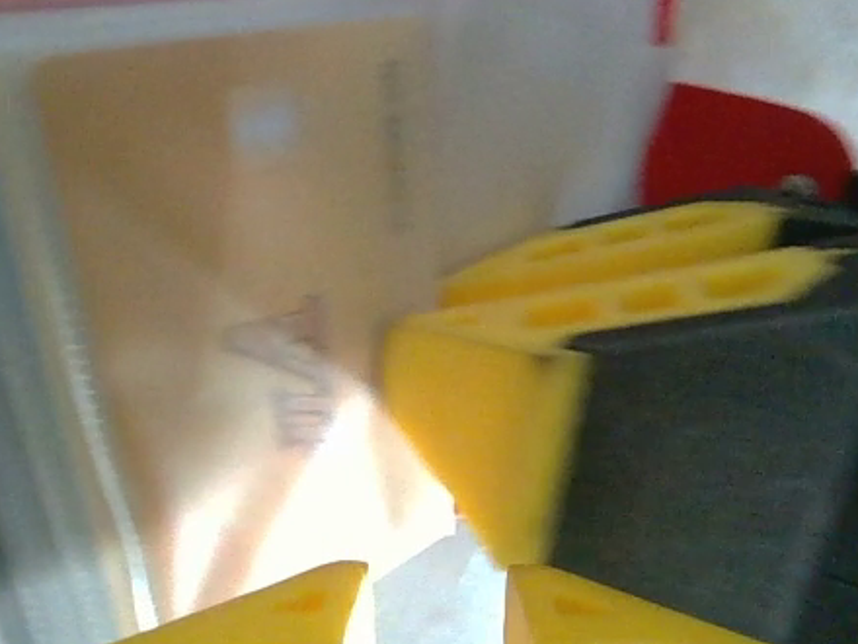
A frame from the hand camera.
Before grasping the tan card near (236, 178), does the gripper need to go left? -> yep
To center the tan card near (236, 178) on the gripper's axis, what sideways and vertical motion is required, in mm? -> left: 27 millimeters, then up: 44 millimeters
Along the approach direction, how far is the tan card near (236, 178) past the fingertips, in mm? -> 29 millimeters
